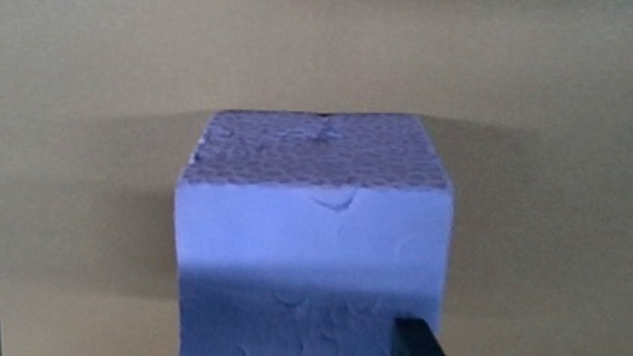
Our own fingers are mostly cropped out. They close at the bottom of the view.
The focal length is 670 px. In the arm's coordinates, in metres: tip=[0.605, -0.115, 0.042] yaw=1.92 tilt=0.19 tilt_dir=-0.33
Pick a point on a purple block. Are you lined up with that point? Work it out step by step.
Purple block: pixel (313, 219)
Where the gripper would land: (196, 350)
Offset right in the picture ≈ 0.028 m
Offset up in the picture ≈ 0.040 m
Picture right, in the arm's axes = (cos(yaw), sin(yaw)) = (cos(1.92), sin(1.92)) = (-0.342, 0.940)
Picture up, in the arm's axes = (-sin(yaw), cos(yaw)) = (-0.940, -0.342)
Move = offset right × picture right + offset up × picture up = 0.028 × (-0.342, 0.940) + 0.040 × (-0.940, -0.342) = (-0.047, 0.013) m
New position = tip + move = (0.605, -0.115) + (-0.047, 0.013) = (0.558, -0.102) m
Distance to move = √((-0.047)² + 0.013²) = 0.049 m
Lined up (within 0.02 m)? 0.049 ≥ 0.02, so no
